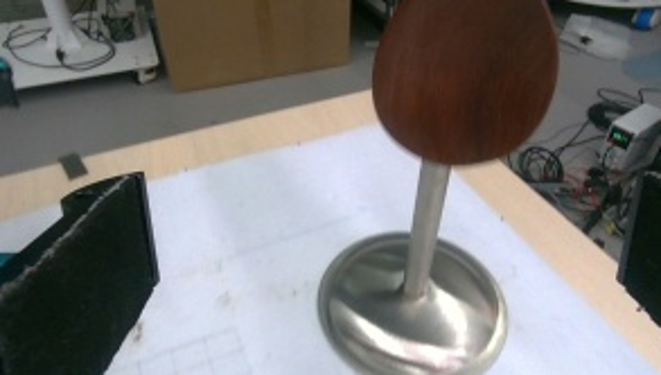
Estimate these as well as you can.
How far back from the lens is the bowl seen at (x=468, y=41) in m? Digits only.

0.19

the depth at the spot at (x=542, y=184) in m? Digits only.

1.48

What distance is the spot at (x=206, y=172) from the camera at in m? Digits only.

0.52

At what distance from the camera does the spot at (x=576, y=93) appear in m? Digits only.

1.95

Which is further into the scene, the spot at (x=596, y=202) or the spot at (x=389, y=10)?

spot at (x=389, y=10)

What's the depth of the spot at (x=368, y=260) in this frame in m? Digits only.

0.42

